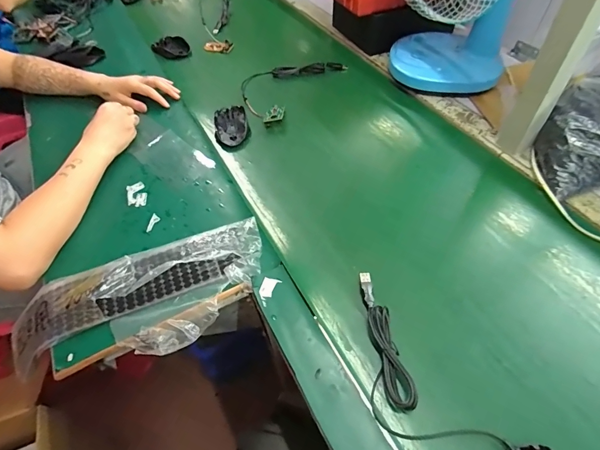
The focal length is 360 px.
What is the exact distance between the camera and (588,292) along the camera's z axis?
45.1 cm

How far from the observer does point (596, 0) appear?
0.42 meters

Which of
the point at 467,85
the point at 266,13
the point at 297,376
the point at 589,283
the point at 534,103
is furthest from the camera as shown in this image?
the point at 266,13

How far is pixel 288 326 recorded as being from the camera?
1.444 feet

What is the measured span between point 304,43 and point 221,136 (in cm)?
82.3

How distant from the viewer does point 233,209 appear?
1.831ft

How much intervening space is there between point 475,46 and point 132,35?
829 mm

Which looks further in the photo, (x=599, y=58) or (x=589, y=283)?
(x=599, y=58)

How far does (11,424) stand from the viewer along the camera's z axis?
71.6cm

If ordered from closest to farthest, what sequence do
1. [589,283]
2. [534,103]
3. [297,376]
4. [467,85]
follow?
[297,376] → [589,283] → [534,103] → [467,85]

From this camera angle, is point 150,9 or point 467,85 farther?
point 150,9

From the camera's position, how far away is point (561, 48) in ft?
1.55

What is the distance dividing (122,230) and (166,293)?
15.0 cm

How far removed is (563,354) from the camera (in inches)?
16.02

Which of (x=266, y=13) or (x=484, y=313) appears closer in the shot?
(x=484, y=313)

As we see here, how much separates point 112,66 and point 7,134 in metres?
0.64

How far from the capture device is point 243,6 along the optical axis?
1.25 metres

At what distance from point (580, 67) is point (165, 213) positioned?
0.68 metres

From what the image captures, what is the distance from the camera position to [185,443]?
3.335 ft

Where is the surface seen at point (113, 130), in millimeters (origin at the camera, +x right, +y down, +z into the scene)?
(-326, -164, 632)

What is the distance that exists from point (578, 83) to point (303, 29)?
1043 mm

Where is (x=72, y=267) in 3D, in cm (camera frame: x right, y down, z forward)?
(-32.7, 6.2, 52.0)

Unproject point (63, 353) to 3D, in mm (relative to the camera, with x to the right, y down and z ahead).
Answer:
(-286, 155, 436)
